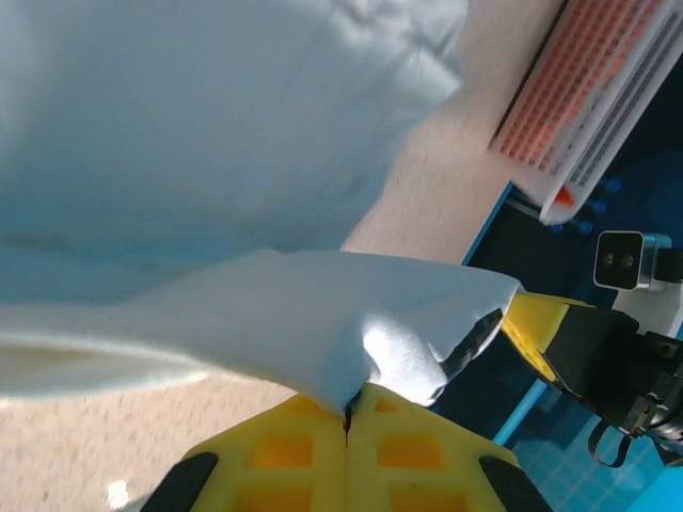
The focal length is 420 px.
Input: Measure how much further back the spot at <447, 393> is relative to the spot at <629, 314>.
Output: About 515 millimeters.
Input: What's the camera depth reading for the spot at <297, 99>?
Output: About 254 millimeters.
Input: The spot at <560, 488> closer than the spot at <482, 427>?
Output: Yep.
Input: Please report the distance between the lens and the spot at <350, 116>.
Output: About 298 millimeters.
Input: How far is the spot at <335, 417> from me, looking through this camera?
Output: About 75 millimeters.
